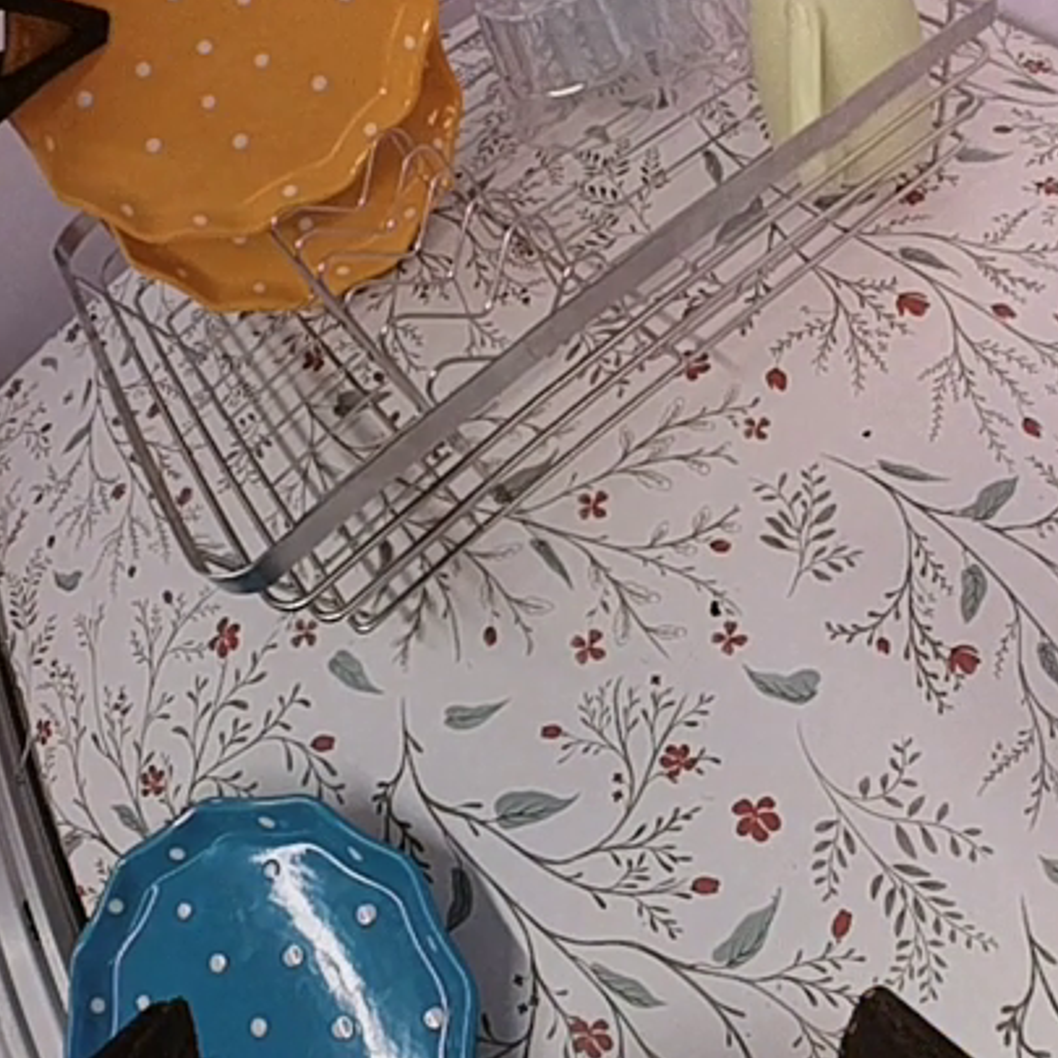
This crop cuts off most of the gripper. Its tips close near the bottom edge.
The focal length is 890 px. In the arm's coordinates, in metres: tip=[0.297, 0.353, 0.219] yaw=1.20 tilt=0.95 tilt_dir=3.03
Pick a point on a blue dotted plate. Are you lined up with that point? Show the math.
Blue dotted plate: pixel (301, 939)
Spot straight below the gripper: (730, 1010)
Offset right in the image: about -0.161 m
Offset up in the image: about 0.031 m
Image right, in the arm's axes = (cos(yaw), sin(yaw)) = (cos(1.20), sin(1.20)) = (0.362, 0.932)
Image up, in the arm's axes = (-sin(yaw), cos(yaw)) = (-0.932, 0.362)
Move = offset right * image right + offset up * image up = -0.161 * (0.362, 0.932) + 0.031 * (-0.932, 0.362) = (-0.087, -0.139) m
New position = tip + move = (0.297, 0.353) + (-0.087, -0.139) = (0.210, 0.214) m
Length of the move = sqrt((-0.087)^2 + (-0.139)^2) = 0.164 m
Lined up (within 0.02 m)? 0.164 >= 0.02, so no
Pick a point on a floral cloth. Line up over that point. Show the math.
Floral cloth: pixel (905, 664)
Spot straight below the gripper: (730, 1010)
Offset right in the image: about 0.074 m
Offset up in the image: about 0.113 m
Image right, in the arm's axes = (cos(yaw), sin(yaw)) = (cos(1.20), sin(1.20)) = (0.362, 0.932)
Image up, in the arm's axes = (-sin(yaw), cos(yaw)) = (-0.932, 0.362)
Move = offset right * image right + offset up * image up = 0.074 * (0.362, 0.932) + 0.113 * (-0.932, 0.362) = (-0.079, 0.110) m
New position = tip + move = (0.297, 0.353) + (-0.079, 0.110) = (0.218, 0.463) m
Length of the move = sqrt((-0.079)^2 + 0.110^2) = 0.135 m
Lined up before moving (within 0.02 m)? 0.135 >= 0.02, so no
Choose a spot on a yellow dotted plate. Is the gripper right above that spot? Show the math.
Yellow dotted plate: pixel (236, 100)
Spot straight below the gripper: (730, 1010)
Offset right in the image: about -0.144 m
Offset up in the image: about 0.356 m
Image right, in the arm's axes = (cos(yaw), sin(yaw)) = (cos(1.20), sin(1.20)) = (0.362, 0.932)
Image up, in the arm's axes = (-sin(yaw), cos(yaw)) = (-0.932, 0.362)
Move = offset right * image right + offset up * image up = -0.144 * (0.362, 0.932) + 0.356 * (-0.932, 0.362) = (-0.384, -0.005) m
New position = tip + move = (0.297, 0.353) + (-0.384, -0.005) = (-0.087, 0.348) m
Length of the move = sqrt((-0.384)^2 + (-0.005)^2) = 0.384 m
Lined up (within 0.02 m)? 0.384 >= 0.02, so no
